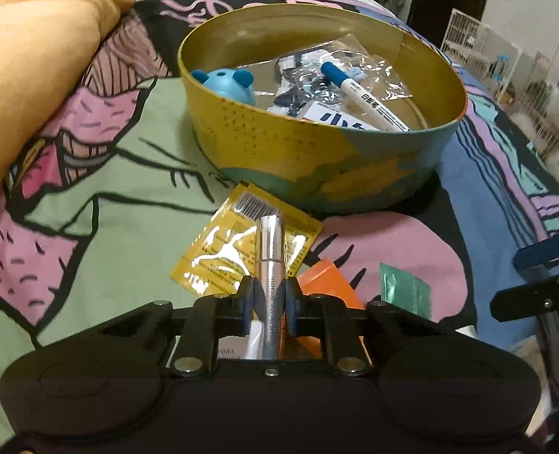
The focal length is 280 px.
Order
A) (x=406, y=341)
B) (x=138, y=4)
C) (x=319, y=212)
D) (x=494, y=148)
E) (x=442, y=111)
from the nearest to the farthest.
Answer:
(x=406, y=341) < (x=319, y=212) < (x=442, y=111) < (x=494, y=148) < (x=138, y=4)

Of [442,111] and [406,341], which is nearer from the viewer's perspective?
[406,341]

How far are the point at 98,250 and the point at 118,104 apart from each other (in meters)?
0.185

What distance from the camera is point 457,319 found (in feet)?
0.542

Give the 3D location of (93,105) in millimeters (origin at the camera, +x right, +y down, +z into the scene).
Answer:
(-216, -141, 249)

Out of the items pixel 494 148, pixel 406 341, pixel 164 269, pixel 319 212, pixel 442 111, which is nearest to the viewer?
pixel 406 341

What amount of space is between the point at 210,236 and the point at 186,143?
0.104 metres

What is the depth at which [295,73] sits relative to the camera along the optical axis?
11.25 inches

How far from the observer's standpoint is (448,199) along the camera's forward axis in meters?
0.225

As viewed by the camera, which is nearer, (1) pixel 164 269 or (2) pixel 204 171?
(1) pixel 164 269

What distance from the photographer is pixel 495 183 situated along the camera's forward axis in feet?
0.800

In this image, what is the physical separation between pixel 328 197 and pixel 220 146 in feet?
0.286

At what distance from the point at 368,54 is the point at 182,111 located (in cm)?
23.1

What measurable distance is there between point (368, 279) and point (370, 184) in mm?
66

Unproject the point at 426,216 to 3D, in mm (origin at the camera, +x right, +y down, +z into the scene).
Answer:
(124, -8, 212)

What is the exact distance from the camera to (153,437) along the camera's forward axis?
0.119 feet

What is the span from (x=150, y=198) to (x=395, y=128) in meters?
0.199

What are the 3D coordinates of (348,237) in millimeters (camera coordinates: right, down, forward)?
(50, 7, 198)

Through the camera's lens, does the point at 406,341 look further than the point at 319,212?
No

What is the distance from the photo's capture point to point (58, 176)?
0.632 feet

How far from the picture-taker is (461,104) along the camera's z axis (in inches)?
7.60

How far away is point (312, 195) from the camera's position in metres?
0.199

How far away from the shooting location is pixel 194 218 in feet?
0.649
